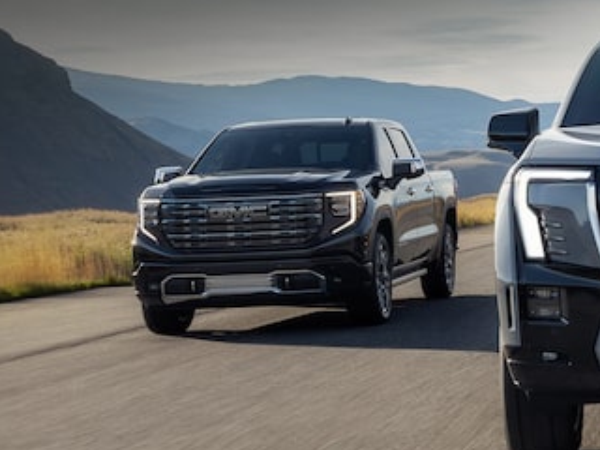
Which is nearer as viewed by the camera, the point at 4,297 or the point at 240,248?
the point at 240,248

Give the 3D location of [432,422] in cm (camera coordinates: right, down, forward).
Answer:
(65, 98, 782)

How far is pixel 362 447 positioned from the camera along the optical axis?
723 centimetres

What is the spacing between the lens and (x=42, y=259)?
23811 millimetres

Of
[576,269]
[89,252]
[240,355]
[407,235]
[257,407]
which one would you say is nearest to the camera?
[576,269]

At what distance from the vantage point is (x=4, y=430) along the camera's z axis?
8515 millimetres

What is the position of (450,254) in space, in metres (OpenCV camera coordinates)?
(1.61, 0.31, 16.88)

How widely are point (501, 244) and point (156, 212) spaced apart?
7.38 m

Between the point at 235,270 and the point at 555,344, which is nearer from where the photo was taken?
the point at 555,344

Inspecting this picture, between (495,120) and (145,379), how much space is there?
3630 millimetres

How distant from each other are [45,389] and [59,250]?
17145 mm

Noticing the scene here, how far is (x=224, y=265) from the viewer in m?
13.0

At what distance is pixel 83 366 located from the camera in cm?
1136

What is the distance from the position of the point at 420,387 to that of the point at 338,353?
221 centimetres

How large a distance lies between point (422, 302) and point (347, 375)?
20.3 ft

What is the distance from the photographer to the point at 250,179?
1349cm

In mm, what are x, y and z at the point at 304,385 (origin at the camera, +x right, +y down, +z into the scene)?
(31, 967, 9630)

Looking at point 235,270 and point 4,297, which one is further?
point 4,297

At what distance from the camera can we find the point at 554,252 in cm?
611

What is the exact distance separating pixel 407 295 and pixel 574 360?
11.5 m

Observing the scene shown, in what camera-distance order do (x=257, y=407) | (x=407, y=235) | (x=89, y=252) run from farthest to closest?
(x=89, y=252)
(x=407, y=235)
(x=257, y=407)

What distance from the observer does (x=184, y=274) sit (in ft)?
42.8

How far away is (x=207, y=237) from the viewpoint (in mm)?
13217
